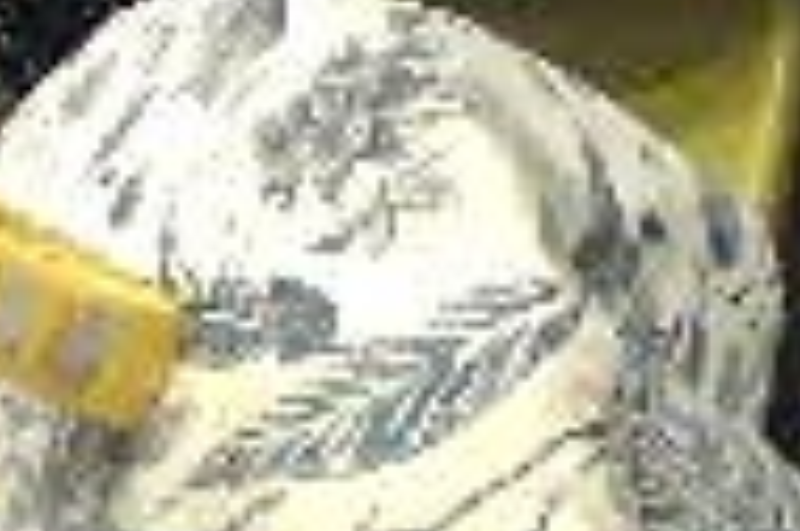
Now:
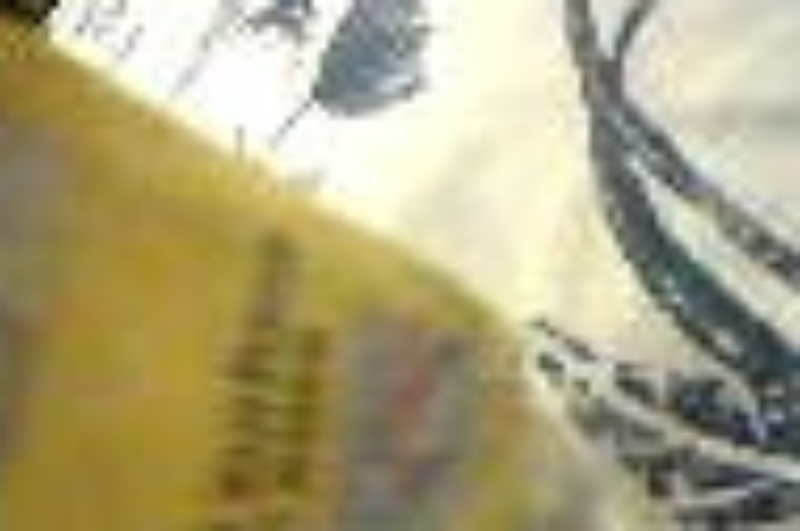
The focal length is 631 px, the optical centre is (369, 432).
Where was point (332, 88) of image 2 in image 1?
[114, 217]
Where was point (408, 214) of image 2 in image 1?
[121, 264]
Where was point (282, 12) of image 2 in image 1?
[107, 176]
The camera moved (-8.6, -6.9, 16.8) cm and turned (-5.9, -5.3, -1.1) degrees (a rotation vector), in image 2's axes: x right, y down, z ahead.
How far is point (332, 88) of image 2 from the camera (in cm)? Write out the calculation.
Same point in image 1: (114, 217)
Lens distortion: too large to triangulate
Estimated depth ≈ 10.7 cm
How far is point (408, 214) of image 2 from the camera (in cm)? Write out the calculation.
Same point in image 1: (121, 264)
Lens distortion: too large to triangulate
Estimated depth ≈ 8.6 cm
